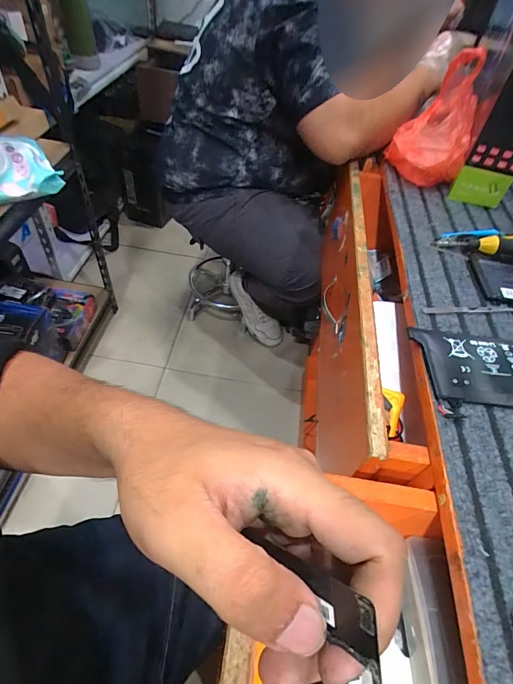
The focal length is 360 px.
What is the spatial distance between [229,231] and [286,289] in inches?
8.02

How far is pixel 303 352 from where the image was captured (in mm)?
1391

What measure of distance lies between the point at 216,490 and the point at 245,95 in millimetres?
830

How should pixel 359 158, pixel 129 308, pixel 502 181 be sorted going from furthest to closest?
pixel 129 308 → pixel 359 158 → pixel 502 181

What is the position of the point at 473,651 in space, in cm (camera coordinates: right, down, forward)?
(14.1, 20.2, 23.8)

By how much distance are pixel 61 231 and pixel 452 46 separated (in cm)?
146.2

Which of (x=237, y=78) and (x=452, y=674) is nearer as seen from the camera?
(x=452, y=674)

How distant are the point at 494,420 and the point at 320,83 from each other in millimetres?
581

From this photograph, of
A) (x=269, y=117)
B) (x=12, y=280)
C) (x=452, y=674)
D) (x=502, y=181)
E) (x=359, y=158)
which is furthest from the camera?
(x=12, y=280)

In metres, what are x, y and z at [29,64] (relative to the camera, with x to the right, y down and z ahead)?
(-0.606, -0.741, 0.973)

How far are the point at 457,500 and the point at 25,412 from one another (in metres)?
0.333

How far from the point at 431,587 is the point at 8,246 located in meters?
1.375

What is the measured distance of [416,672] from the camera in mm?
320

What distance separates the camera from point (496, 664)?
0.758ft

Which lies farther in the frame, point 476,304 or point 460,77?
point 460,77

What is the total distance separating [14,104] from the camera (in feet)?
2.812

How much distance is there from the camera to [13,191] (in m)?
0.735

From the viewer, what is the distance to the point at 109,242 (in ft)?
5.491

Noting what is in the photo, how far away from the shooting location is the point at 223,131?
2.731ft

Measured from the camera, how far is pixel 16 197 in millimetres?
740

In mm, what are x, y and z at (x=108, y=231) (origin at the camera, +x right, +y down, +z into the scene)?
(-681, -509, 1674)

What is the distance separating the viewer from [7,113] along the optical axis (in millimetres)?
850

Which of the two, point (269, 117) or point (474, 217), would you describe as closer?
point (474, 217)
